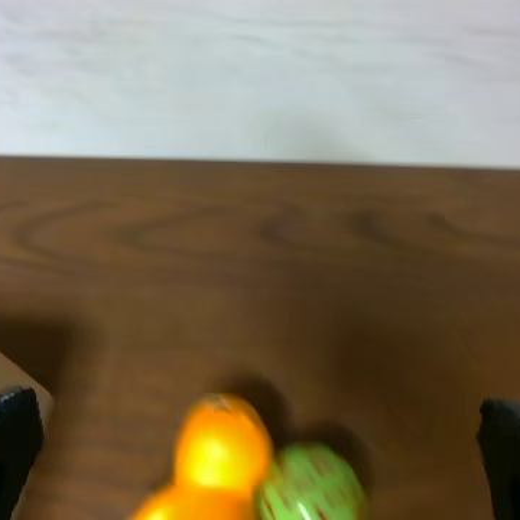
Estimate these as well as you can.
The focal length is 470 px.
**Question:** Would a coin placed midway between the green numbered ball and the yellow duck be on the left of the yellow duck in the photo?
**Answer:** no

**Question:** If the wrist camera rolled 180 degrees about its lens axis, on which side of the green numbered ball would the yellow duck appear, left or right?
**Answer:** right

